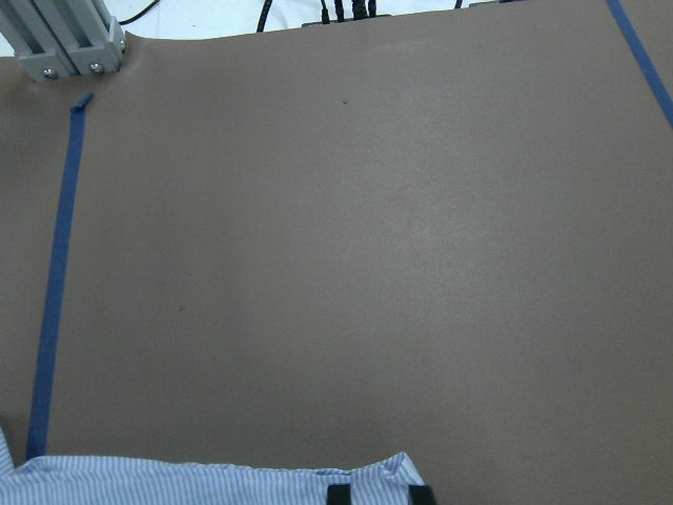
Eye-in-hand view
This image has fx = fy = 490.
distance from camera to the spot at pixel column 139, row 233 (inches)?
11.7 inches
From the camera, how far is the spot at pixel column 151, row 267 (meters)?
0.288 meters
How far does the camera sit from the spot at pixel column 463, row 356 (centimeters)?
25.8 centimeters
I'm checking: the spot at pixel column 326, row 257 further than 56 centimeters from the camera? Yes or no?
no
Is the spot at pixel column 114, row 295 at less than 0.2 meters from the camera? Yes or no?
no
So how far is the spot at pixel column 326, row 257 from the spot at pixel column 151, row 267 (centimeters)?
10.4 centimeters
